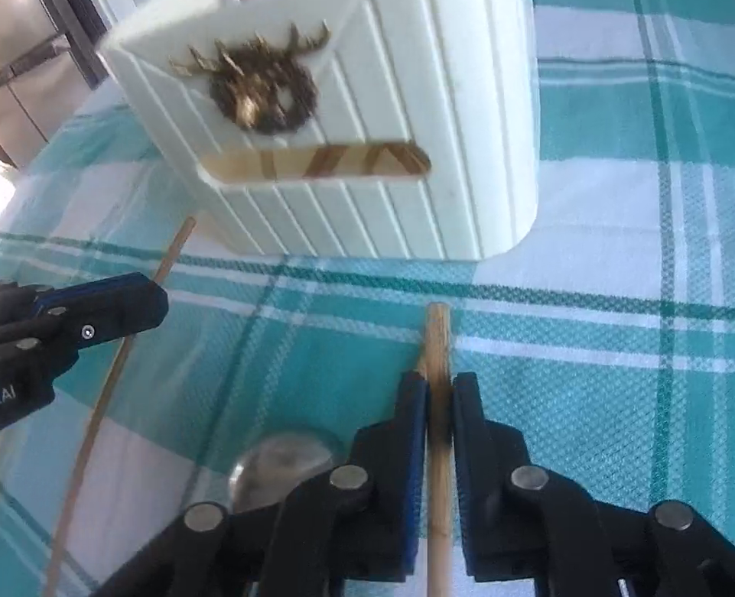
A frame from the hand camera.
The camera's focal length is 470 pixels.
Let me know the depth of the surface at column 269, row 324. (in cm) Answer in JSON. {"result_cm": 20.5}
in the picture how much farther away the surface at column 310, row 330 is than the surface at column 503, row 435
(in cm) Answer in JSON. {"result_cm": 10.6}
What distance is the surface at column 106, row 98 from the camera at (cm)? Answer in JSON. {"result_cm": 45.9}
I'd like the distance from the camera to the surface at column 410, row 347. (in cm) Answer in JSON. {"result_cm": 17.9}
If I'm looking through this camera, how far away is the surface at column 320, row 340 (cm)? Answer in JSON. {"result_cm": 19.3}
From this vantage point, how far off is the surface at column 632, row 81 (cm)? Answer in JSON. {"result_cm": 21.8}
